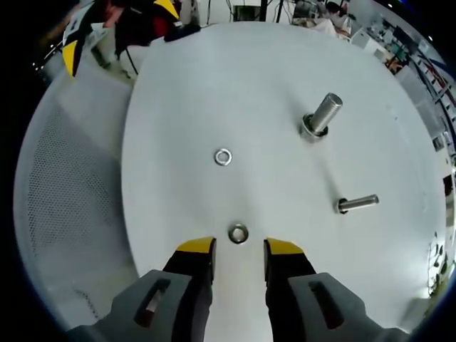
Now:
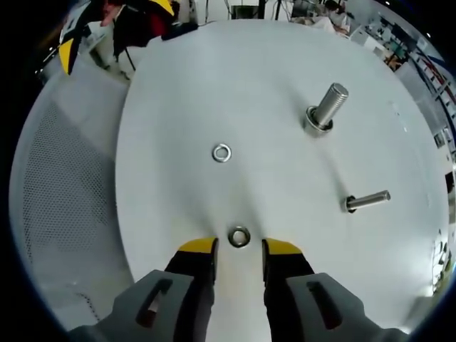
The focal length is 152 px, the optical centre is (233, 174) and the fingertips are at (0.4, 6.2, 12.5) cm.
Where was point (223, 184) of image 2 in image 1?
[224, 186]
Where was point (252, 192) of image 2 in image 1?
[250, 194]
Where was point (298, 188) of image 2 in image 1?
[293, 190]
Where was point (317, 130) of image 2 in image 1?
[312, 136]
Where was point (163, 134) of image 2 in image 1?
[167, 137]
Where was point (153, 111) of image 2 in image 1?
[157, 115]
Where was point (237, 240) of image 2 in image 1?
[237, 237]
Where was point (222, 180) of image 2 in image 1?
[223, 182]
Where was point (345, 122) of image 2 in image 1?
[341, 127]
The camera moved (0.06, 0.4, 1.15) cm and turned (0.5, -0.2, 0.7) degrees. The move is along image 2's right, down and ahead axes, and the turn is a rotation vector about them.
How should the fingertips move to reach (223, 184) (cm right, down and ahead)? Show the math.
In image 1: (224, 186)
Lens distortion: small
Without the rotation = (224, 186) rotated by (-0.5, 0.2, -0.7) degrees = (225, 187)
Shift in y = 187 − 184 = 3 px, too small to triangulate
Depth by eye ≈ 13.3 cm
Right of the camera = (x − centre x) × depth / focal length = (223 − 233) × 13.3 / 152 = -0.9 cm
Down from the camera = (y − centre y) × depth / focal length = (184 − 174) × 13.3 / 152 = 0.9 cm
From the fingertips = (right, down, depth) − fingertips = (-0.9, 0.9, 13.3) − (0.4, 6.2, 12.5) = (-1.3, -5.3, 0.8) cm
If I closed now, would that point be between the fingertips? no
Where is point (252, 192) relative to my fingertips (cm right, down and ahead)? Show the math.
In image 1: (250, 194)
Lens distortion: small
Without the rotation = (250, 194) rotated by (-0.5, 0.2, -0.7) degrees = (251, 195)
Shift in y = 195 − 192 = 3 px, too small to triangulate
Depth by eye ≈ 13.1 cm
Right of the camera = (x − centre x) × depth / focal length = (252 − 233) × 13.1 / 152 = 1.6 cm
Down from the camera = (y − centre y) × depth / focal length = (192 − 174) × 13.1 / 152 = 1.6 cm
From the fingertips = (right, down, depth) − fingertips = (1.6, 1.6, 13.1) − (0.4, 6.2, 12.5) = (1.2, -4.6, 0.6) cm
If I closed now, would that point be between the fingertips? no
